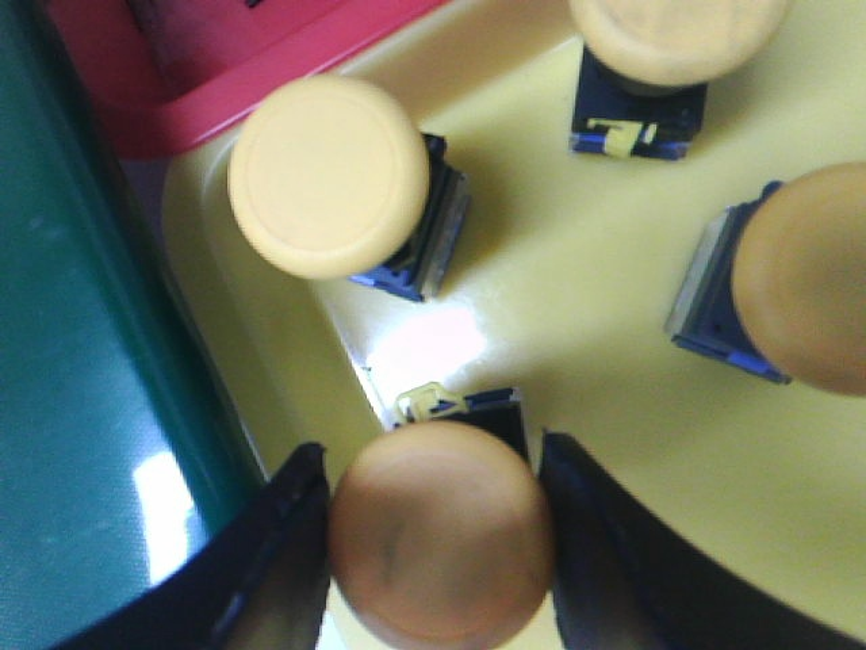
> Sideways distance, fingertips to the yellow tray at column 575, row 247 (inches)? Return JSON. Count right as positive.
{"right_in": 1.5}
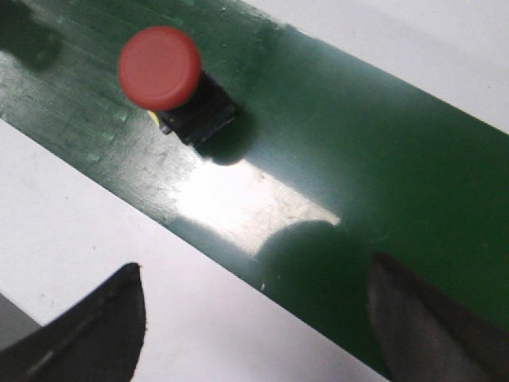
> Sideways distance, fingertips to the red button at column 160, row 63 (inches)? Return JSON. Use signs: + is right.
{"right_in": -1.7}
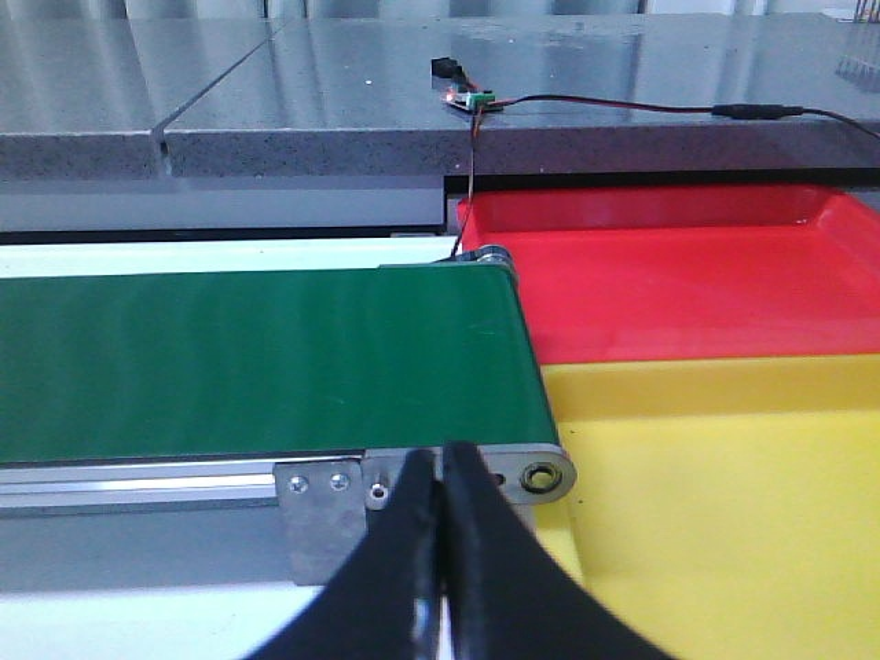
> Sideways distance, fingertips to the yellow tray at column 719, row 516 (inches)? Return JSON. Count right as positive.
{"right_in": 5.0}
